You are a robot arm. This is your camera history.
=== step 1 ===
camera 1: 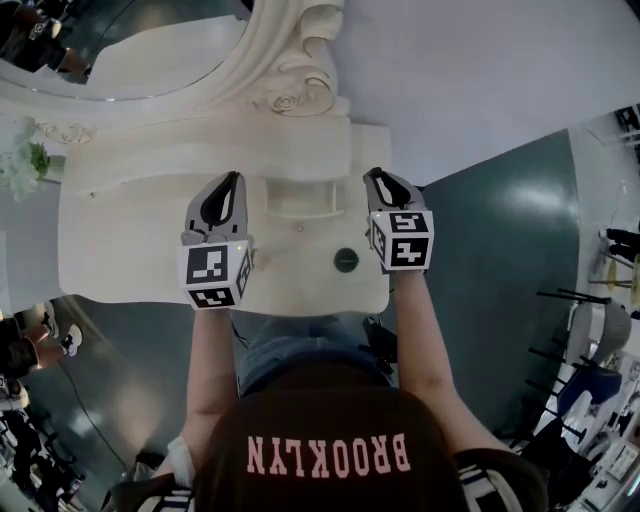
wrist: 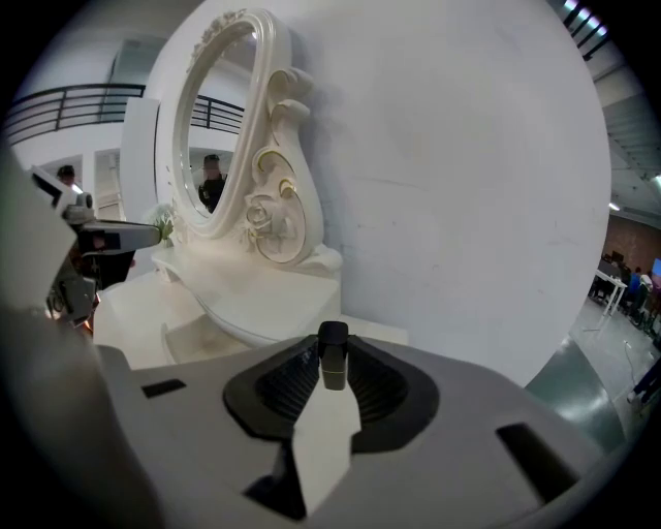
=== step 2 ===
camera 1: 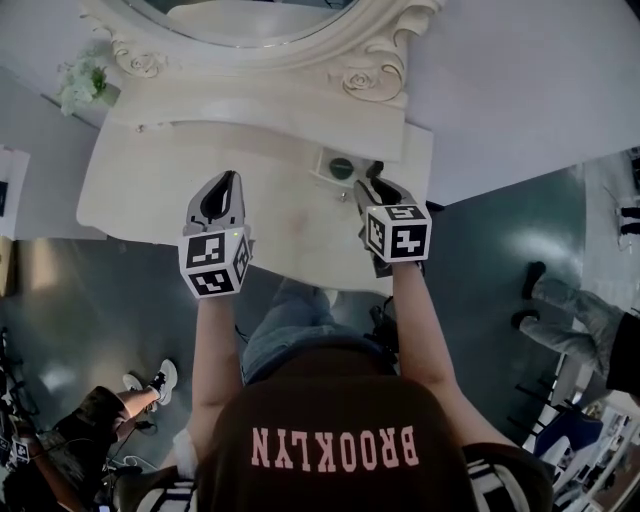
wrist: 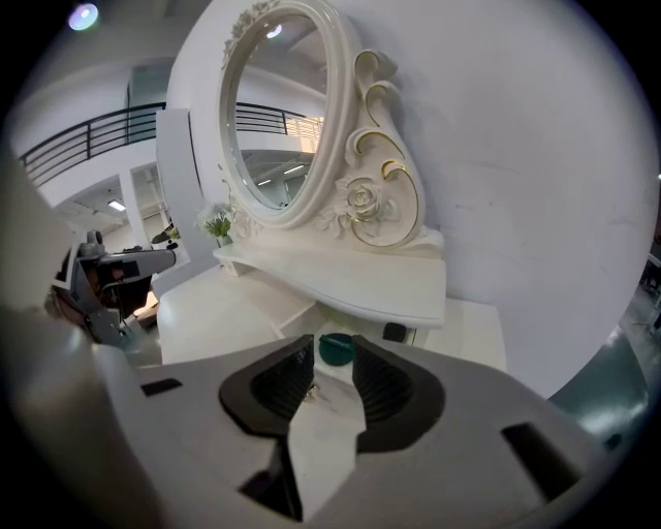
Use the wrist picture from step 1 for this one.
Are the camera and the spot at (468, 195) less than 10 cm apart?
No
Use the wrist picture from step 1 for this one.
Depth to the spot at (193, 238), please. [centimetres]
41.2 cm
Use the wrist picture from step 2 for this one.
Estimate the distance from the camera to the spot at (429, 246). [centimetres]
20.9 cm
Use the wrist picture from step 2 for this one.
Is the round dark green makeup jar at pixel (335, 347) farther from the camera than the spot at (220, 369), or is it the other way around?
The round dark green makeup jar at pixel (335, 347)
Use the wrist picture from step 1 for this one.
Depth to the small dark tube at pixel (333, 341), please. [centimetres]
9.9 cm
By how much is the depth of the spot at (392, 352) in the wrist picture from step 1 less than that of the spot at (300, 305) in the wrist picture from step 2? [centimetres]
24.2 cm
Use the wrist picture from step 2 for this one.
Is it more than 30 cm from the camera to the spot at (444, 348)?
No
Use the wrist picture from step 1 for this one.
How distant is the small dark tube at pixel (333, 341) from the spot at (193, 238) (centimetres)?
57.3 cm
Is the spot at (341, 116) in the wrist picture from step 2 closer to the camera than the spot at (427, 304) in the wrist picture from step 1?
Yes
